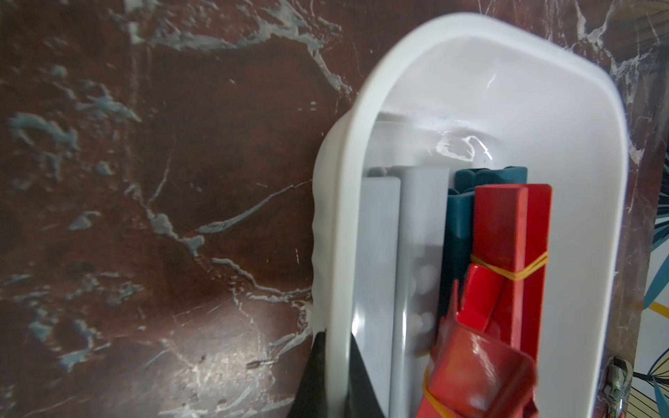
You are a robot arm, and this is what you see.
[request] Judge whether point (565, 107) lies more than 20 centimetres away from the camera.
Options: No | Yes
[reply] No
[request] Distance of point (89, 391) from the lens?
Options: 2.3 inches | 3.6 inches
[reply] 3.6 inches
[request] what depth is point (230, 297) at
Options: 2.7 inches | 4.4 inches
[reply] 4.4 inches
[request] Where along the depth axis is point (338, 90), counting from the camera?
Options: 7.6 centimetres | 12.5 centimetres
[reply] 12.5 centimetres
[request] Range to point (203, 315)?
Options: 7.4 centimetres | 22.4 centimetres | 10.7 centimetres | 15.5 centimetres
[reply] 10.7 centimetres
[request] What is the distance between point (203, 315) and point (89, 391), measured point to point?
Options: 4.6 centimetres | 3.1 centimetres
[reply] 4.6 centimetres
